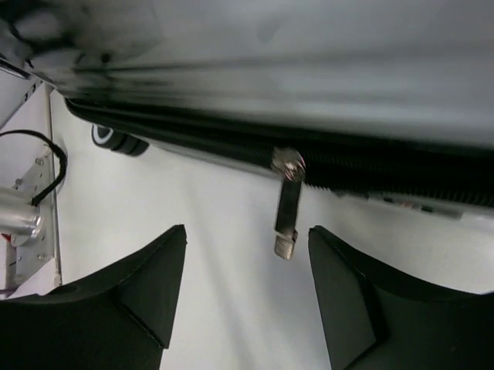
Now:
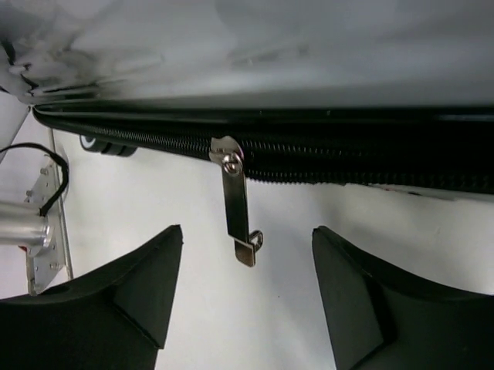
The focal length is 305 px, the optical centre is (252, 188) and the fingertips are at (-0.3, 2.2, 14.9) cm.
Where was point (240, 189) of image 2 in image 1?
[296, 193]
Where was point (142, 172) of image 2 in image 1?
[145, 173]
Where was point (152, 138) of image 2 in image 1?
[209, 142]
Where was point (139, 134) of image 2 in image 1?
[195, 138]
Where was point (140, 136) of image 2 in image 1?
[195, 140]
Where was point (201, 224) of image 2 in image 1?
[200, 226]
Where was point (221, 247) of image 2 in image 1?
[219, 249]
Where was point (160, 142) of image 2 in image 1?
[218, 146]
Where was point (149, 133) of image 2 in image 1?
[207, 138]
